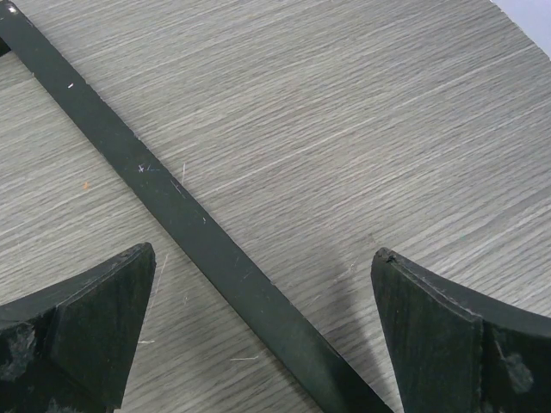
Of pixel (495, 166) and pixel (435, 23), which has the smaller depth?
A) pixel (435, 23)
B) pixel (495, 166)
=> B
How much further away from here is pixel (16, 95) than pixel (317, 357)?
A) 34mm
B) 71mm
=> B
Could you estimate how far pixel (320, 59) is from the camera?
A) 239mm
B) 110mm
=> A
How long would a straight line from pixel (506, 290) to pixel (495, 166) be?
A) 19mm
B) 69mm
C) 10mm
D) 36mm
=> B
From the camera, how far is pixel (182, 273)?
A) 291mm
B) 186mm
=> B
Pixel (506, 290) — depth?
A) 104mm
B) 180mm
=> B
